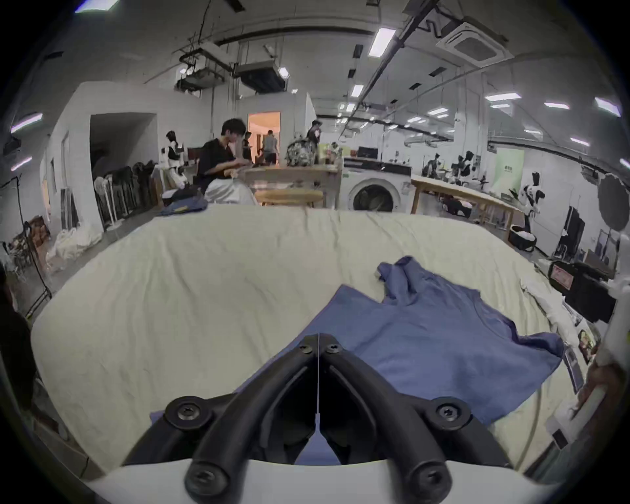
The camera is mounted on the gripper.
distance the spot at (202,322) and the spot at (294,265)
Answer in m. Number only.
0.26
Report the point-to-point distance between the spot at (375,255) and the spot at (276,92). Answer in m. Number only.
6.82
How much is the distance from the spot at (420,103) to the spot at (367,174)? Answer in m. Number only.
7.99
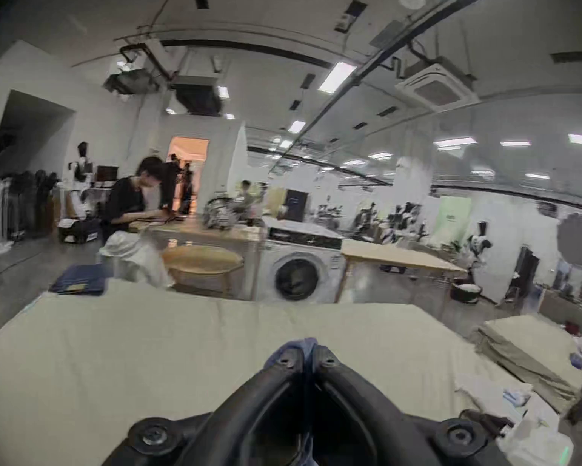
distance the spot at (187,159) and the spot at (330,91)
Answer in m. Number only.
4.38
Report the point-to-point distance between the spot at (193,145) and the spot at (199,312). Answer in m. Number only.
6.27
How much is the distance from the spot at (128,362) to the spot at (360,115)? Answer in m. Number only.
9.81
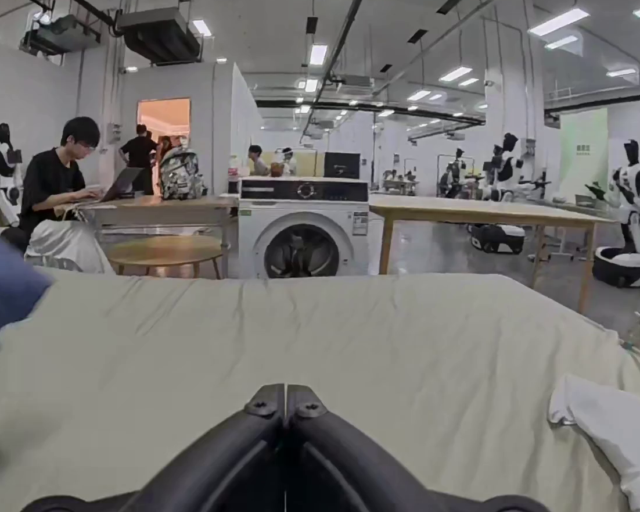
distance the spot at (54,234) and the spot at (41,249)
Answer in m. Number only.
0.14
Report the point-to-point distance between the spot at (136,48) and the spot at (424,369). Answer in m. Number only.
6.33
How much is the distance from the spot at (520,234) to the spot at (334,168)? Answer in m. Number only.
4.89
